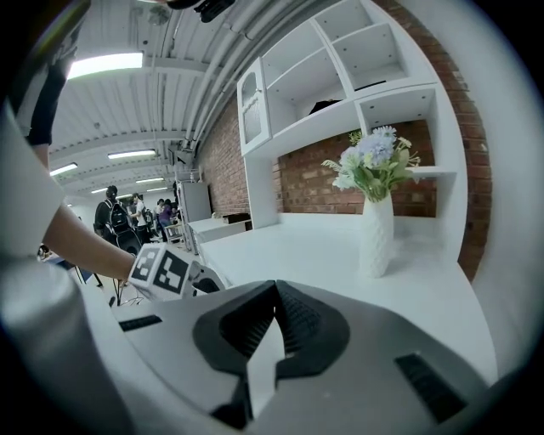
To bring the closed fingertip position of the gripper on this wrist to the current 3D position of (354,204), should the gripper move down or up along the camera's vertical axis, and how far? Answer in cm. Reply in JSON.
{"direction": "up", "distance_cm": 12.5}

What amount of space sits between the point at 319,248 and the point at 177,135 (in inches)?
141.75

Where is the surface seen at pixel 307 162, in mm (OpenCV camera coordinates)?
(213, -363, 796)

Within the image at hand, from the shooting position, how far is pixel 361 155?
0.585 ft

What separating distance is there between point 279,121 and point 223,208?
181.9cm

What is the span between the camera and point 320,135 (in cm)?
56.7

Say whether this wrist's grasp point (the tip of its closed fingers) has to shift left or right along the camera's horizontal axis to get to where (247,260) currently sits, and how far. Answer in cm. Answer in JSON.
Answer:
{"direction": "left", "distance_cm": 8.7}

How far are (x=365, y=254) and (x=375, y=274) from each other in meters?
0.055

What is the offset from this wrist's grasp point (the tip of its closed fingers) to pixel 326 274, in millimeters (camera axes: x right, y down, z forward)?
(139, 93, 192)

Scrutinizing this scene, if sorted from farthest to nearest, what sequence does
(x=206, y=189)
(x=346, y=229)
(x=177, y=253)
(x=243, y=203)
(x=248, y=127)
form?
(x=206, y=189)
(x=243, y=203)
(x=248, y=127)
(x=346, y=229)
(x=177, y=253)

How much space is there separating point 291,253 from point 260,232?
1.190ft

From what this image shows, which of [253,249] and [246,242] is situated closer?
[253,249]

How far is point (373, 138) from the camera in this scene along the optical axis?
164 millimetres

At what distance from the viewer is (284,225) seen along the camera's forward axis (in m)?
0.892

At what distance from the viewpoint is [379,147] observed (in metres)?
0.155

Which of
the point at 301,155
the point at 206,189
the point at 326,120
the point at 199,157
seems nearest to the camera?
the point at 326,120

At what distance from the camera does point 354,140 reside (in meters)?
0.239

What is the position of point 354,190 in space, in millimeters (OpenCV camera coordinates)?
(422, -144, 616)

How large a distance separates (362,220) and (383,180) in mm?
99

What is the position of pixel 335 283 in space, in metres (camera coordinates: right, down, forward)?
(0.139, 0.151, 0.261)

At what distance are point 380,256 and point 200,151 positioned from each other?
12.768 feet

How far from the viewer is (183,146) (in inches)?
97.92

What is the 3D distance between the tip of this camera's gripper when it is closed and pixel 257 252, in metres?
0.388

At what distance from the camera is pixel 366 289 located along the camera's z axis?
8.51 inches

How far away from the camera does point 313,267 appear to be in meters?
0.343

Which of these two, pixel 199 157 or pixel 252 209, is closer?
pixel 252 209

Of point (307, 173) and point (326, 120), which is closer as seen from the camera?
point (326, 120)
